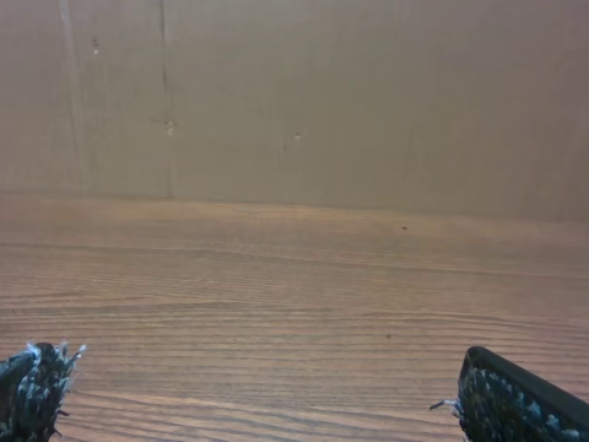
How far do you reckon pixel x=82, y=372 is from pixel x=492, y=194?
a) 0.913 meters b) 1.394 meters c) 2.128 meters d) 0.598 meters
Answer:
d) 0.598 meters
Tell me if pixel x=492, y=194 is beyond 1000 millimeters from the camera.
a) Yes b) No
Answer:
b) No
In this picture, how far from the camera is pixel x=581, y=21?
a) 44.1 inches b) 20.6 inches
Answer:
b) 20.6 inches
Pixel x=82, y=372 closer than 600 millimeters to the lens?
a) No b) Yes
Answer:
b) Yes
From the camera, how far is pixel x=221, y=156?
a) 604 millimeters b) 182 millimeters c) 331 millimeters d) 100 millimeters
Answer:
a) 604 millimeters
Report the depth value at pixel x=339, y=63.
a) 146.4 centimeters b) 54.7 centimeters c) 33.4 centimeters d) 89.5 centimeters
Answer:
b) 54.7 centimeters
